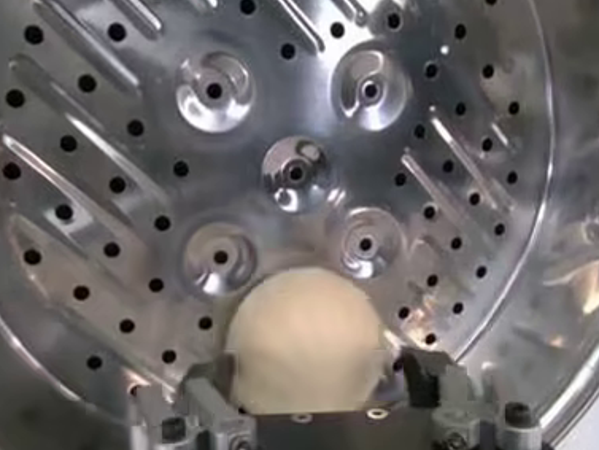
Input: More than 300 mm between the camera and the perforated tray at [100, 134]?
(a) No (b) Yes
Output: a
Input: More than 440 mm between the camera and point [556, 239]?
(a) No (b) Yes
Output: a
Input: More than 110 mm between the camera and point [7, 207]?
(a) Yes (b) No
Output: a
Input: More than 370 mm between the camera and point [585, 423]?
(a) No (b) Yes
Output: b
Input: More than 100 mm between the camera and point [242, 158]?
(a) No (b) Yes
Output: b
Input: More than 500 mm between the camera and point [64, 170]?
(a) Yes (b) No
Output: b
